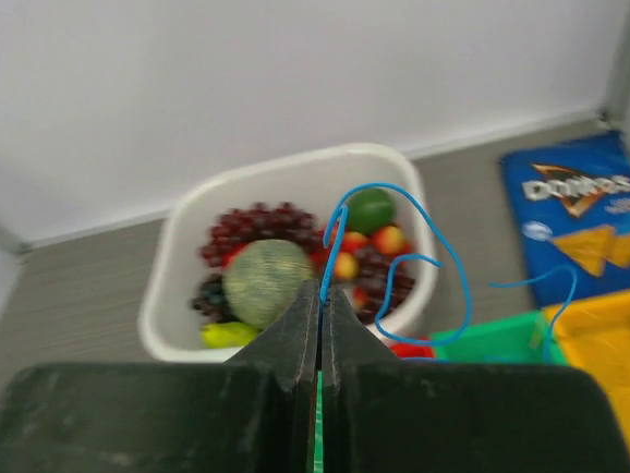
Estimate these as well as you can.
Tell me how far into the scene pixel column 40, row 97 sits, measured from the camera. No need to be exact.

It's 67 cm away.

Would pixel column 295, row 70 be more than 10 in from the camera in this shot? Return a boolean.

True

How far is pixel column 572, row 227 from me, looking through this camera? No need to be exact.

Around 54 cm.

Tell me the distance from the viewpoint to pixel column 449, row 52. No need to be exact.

Roughly 62 cm from the viewpoint.

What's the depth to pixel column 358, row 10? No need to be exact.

Estimated at 58 cm.

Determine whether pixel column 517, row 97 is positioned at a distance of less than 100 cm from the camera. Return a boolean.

True

